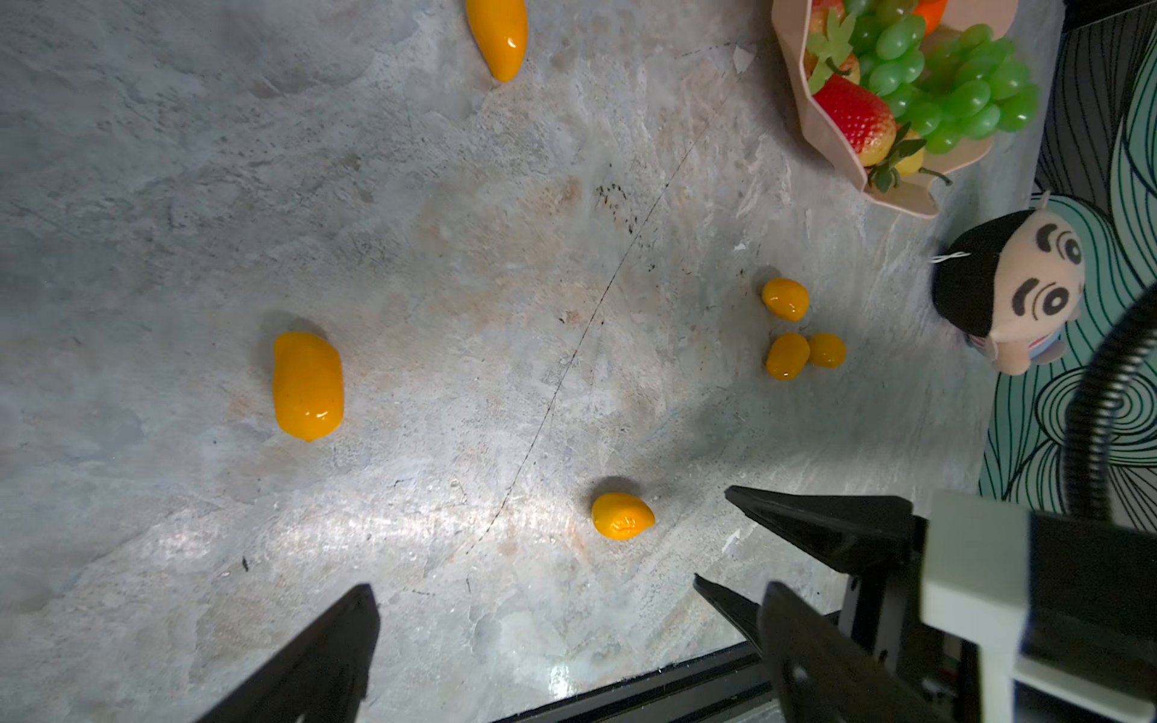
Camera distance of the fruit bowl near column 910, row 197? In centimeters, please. 27.6 centimeters.
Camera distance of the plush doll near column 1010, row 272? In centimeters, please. 36.4 centimeters.
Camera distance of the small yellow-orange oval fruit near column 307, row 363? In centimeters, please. 15.5 centimeters.
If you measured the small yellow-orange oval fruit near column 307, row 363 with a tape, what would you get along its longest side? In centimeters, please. 3.9 centimeters.
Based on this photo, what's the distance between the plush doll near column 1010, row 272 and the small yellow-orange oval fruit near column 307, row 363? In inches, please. 21.5 inches.
